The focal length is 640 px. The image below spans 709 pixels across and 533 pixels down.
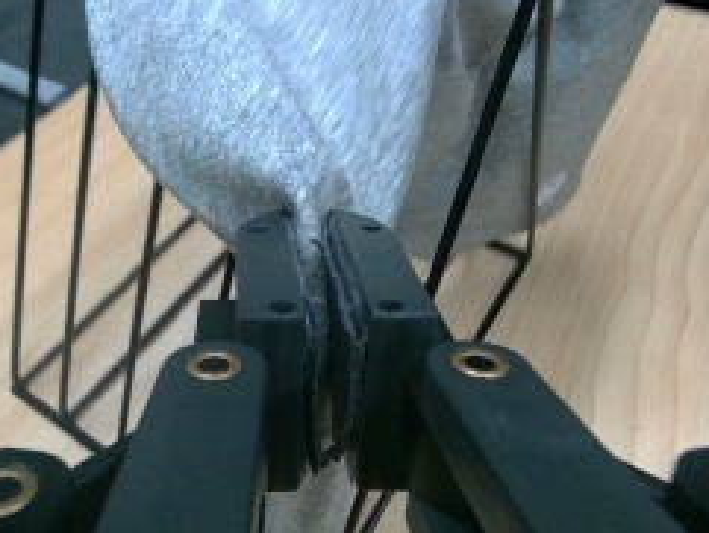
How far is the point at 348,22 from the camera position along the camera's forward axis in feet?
0.519

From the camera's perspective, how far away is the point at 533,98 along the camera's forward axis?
21.1cm

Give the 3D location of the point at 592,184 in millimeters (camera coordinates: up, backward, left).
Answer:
(45, -370, -127)

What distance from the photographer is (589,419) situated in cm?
27.4

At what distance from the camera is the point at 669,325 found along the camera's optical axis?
30.9 centimetres

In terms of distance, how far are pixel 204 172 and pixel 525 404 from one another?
0.288ft

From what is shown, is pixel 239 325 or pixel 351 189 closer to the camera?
pixel 239 325

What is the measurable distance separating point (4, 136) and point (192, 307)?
4.423ft

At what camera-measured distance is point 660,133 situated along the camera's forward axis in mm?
403

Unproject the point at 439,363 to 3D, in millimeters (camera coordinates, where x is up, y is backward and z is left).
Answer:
(-11, -77, -10)

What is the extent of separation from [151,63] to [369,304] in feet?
0.285

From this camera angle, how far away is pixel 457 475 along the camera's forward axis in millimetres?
68

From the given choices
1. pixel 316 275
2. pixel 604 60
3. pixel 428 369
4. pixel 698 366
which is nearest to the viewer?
pixel 428 369

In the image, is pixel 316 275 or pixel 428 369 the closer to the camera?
pixel 428 369

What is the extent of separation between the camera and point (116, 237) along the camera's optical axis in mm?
327

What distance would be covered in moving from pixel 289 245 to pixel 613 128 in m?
0.352

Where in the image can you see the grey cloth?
(301, 86)

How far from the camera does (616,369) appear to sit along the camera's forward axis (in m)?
0.291
